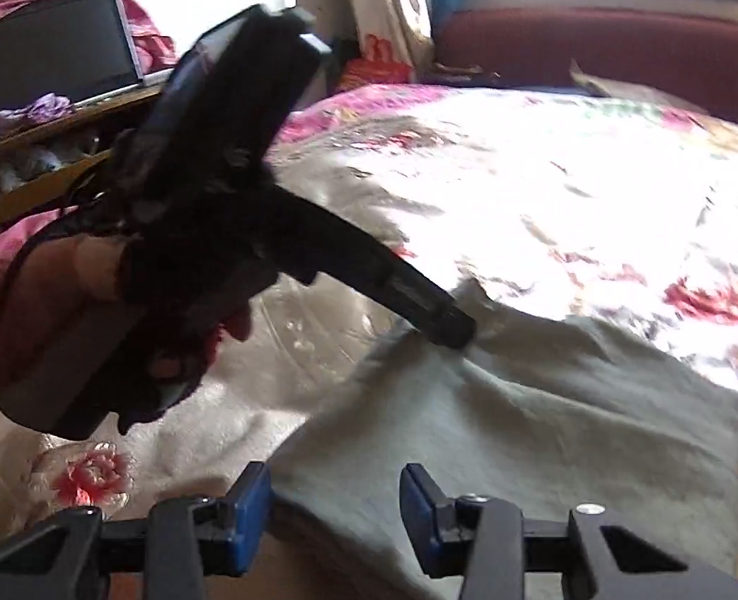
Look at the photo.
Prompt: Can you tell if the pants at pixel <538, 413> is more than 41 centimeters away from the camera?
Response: nope

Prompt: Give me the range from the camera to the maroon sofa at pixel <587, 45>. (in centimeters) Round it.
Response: 184 centimeters

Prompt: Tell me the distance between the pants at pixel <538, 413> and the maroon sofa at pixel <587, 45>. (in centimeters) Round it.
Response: 212 centimeters

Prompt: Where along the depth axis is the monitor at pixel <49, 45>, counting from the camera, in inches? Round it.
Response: 53 inches

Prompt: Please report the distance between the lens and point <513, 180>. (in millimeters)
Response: 635 millimeters

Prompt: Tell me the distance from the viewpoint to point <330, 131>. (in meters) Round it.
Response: 1.03 meters

